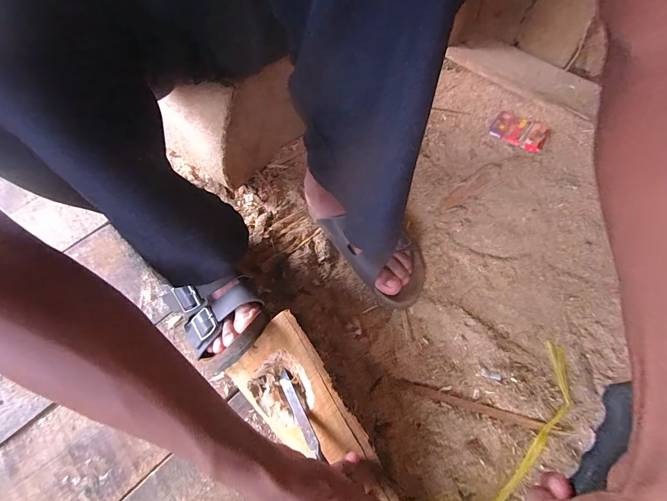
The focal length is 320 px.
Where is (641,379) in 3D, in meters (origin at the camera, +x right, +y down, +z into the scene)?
(0.160, 0.067, 0.165)

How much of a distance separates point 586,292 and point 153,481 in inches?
24.25

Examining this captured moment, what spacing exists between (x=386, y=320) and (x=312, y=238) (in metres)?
0.18

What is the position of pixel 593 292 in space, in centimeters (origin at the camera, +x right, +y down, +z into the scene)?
(38.2, 6.1, 46.7)

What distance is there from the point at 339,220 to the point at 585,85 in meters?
0.56

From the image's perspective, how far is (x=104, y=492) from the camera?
1.168 ft

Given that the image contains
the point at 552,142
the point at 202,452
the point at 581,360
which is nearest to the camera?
the point at 202,452

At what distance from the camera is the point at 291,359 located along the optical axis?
0.37m

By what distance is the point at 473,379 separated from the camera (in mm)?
400

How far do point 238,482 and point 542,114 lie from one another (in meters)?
0.75

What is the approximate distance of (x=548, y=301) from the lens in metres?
0.46

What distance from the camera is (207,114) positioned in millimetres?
466

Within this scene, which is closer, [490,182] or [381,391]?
[381,391]

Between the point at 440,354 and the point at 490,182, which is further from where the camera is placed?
the point at 490,182

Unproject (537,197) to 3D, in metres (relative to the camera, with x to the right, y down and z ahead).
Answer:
(0.350, -0.091, 0.546)

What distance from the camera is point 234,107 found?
46.2 cm

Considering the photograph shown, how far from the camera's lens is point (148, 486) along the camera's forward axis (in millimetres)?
355

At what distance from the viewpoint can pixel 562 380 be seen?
401 millimetres

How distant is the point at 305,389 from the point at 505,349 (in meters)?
0.27

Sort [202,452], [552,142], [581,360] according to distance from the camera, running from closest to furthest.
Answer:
[202,452] → [581,360] → [552,142]

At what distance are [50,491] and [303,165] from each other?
0.57 metres

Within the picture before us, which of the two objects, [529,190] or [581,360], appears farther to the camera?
[529,190]

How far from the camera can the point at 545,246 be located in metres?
0.51
